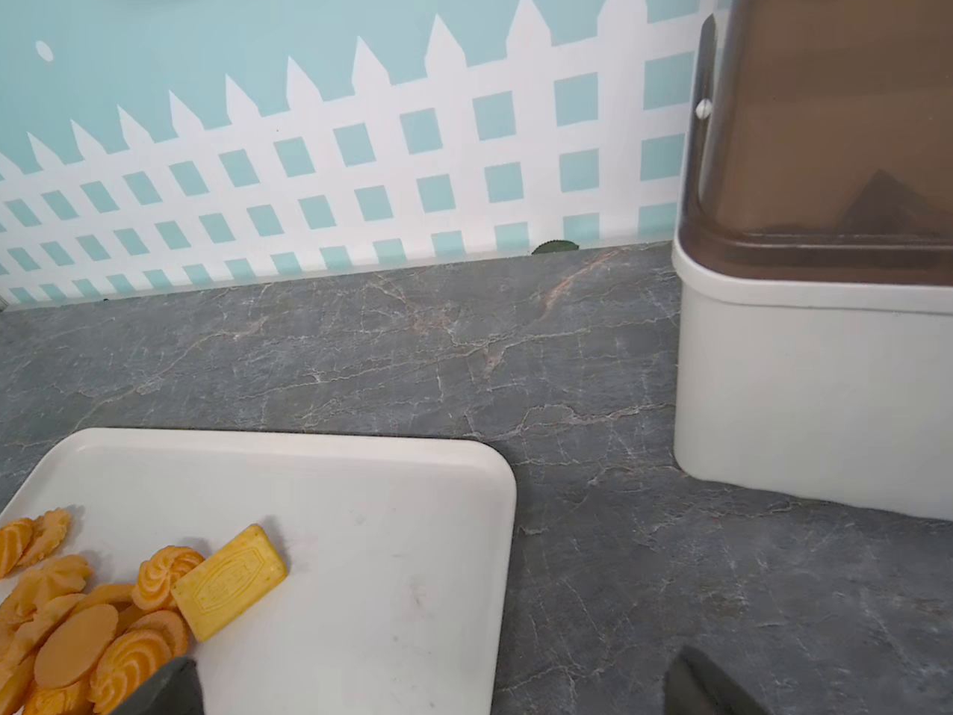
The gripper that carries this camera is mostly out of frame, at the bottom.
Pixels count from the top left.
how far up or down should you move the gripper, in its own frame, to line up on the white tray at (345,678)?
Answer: down: 13.5 cm
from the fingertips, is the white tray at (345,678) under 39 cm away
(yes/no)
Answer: yes
